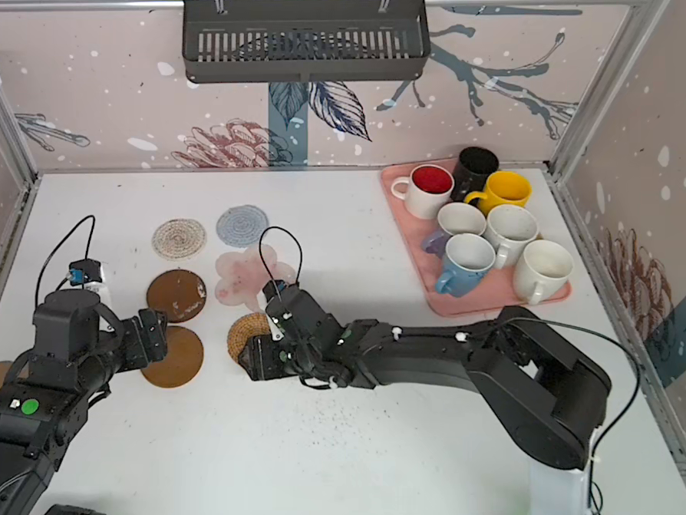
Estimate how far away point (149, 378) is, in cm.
92.4
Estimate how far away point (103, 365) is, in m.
0.634
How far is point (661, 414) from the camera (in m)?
0.937
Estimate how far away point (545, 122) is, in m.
1.192
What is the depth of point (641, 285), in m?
1.007
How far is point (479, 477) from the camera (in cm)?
85.2
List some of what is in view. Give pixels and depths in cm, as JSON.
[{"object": "blue woven round coaster", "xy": [241, 225], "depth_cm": 112.6}, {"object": "beige woven round coaster", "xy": [177, 237], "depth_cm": 111.0}, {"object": "black mug", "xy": [473, 169], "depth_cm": 109.7}, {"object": "white mug", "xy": [509, 226], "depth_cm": 104.9}, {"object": "yellow mug", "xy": [504, 187], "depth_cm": 108.9}, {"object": "white mug", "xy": [542, 267], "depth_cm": 96.3}]
